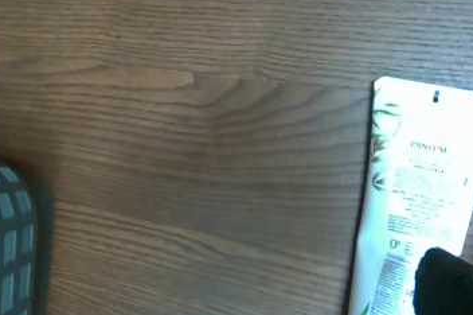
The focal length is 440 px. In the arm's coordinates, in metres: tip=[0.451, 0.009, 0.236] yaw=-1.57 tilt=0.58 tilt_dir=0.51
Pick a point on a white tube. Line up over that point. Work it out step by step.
White tube: at (436, 123)
Where the gripper would land: (275, 178)
Error right in the image ≈ 0.103 m
Error up in the image ≈ 0.041 m
Image right, in the arm's axes = (cos(yaw), sin(yaw)) = (cos(-1.57), sin(-1.57)) = (0.001, -1.000)
Image up, in the arm's axes = (-sin(yaw), cos(yaw)) = (1.000, 0.001)
Move = error right · image right + error up · image up = 0.103 · (0.001, -1.000) + 0.041 · (1.000, 0.001) = (0.041, -0.103) m
Goal = tip + move = (0.451, 0.009) + (0.041, -0.103) = (0.492, -0.094) m
Distance to move = √(0.041² + (-0.103)²) = 0.111 m
Lined up before moving (within 0.02 m)? 0.111 ≥ 0.02, so no
